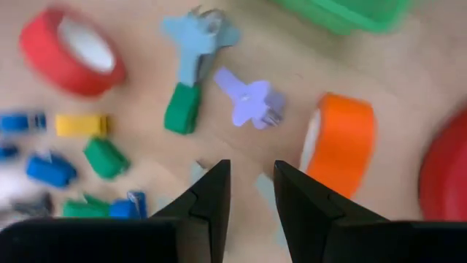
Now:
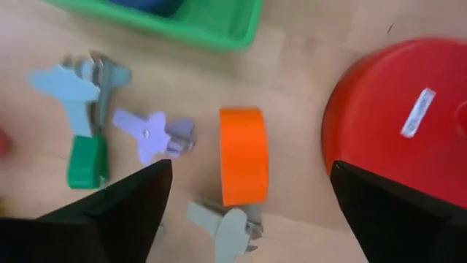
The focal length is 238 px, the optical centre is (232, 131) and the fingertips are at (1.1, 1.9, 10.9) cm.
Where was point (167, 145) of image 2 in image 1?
[263, 114]
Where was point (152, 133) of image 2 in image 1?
[252, 99]
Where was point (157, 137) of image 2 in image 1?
[255, 104]
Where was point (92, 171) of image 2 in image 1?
[185, 118]
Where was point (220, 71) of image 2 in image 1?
[328, 53]
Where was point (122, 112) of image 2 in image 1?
[226, 72]
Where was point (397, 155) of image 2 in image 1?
out of view
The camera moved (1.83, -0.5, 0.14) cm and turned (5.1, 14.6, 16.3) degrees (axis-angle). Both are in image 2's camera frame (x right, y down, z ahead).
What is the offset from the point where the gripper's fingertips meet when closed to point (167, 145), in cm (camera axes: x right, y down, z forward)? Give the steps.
Same point in image 1: (263, 114)
Lens distortion: small
Corrected for the turn = (263, 114) rotated by (-5.1, -14.6, -16.3) degrees = (200, 136)
Parallax in x = 200 − 167 = 33 px
Pixels from centre = 200 − 232 = -32 px
Depth = (focal length × move right − pixels from centre × move ahead) ÷ parallax = (238 × 1.83 − (-32) × 0.14) ÷ 33 = (435.54 − (-4.48)) ÷ 33 = 440.02 ÷ 33 = 13.3 cm
Right of the camera = (x − centre x) × depth ÷ focal length = (167 − 232) × 13.3 ÷ 238 = -3.6 cm
Down from the camera = (y − centre y) × depth ÷ focal length = (145 − 131) × 13.3 ÷ 238 = 0.8 cm
From the fingertips = (right, down, depth) − fingertips = (-3.6, 0.8, 13.3) − (1.1, 1.9, 10.9) = (-4.7, -1.1, 2.4) cm
Would closing now pinch that exact spot? no
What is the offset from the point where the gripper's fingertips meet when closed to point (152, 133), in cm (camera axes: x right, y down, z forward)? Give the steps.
Same point in image 1: (252, 99)
Lens distortion: small
Corrected for the turn = (252, 99) rotated by (-5.1, -14.6, -16.3) degrees = (185, 124)
Parallax in x = 185 − 152 = 33 px
Pixels from centre = 185 − 232 = -47 px
Depth = (focal length × move right − pixels from centre × move ahead) ÷ parallax = (238 × 1.83 − (-47) × 0.14) ÷ 33 = (435.54 − (-6.58)) ÷ 33 = 442.12 ÷ 33 = 13.4 cm
Right of the camera = (x − centre x) × depth ÷ focal length = (152 − 232) × 13.4 ÷ 238 = -4.5 cm
Down from the camera = (y − centre y) × depth ÷ focal length = (133 − 131) × 13.4 ÷ 238 = 0.1 cm
From the fingertips = (right, down, depth) − fingertips = (-4.5, 0.1, 13.4) − (1.1, 1.9, 10.9) = (-5.6, -1.8, 2.5) cm
Would closing now pinch that exact spot? no
